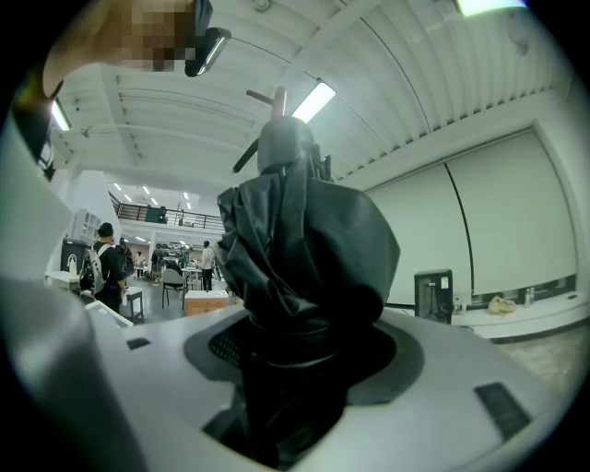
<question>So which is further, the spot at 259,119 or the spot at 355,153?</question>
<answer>The spot at 355,153</answer>
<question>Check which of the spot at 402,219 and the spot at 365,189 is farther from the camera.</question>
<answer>The spot at 365,189</answer>
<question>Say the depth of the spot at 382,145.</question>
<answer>1.80 m</answer>
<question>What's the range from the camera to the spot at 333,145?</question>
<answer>1.91 m</answer>
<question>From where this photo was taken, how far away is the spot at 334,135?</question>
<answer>1.71 m</answer>
